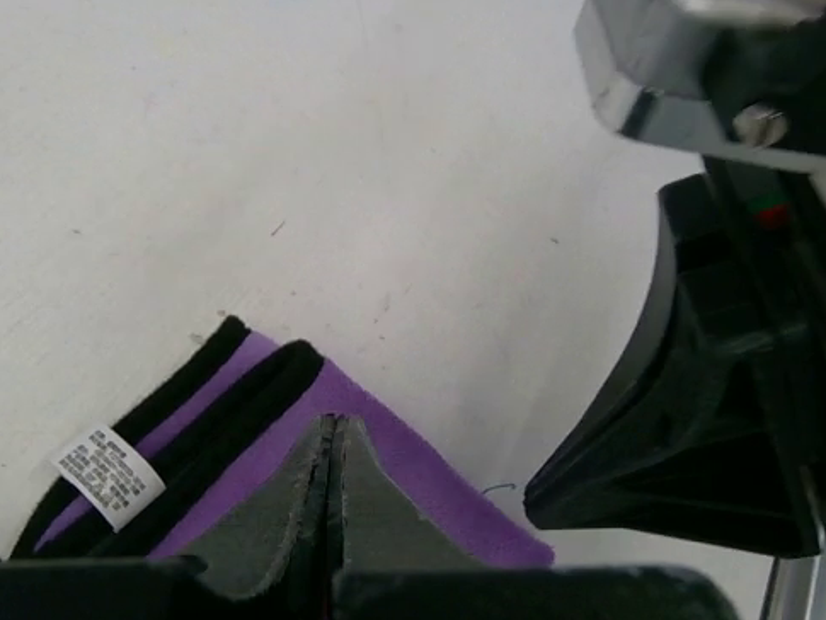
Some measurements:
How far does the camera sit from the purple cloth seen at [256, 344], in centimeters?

24.6 cm

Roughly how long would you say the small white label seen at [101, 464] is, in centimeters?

3.1 cm

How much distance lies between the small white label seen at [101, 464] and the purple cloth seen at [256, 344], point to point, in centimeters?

6.7 cm

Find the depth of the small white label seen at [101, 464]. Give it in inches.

8.4 in

